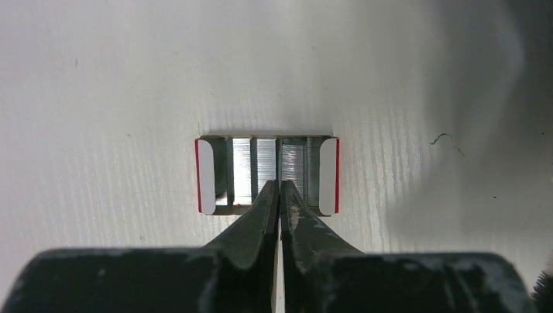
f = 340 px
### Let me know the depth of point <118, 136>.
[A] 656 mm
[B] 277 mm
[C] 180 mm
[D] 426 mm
C

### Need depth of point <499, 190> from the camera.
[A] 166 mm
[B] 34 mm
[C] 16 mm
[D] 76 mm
A

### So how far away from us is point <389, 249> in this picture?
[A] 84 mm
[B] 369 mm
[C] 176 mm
C

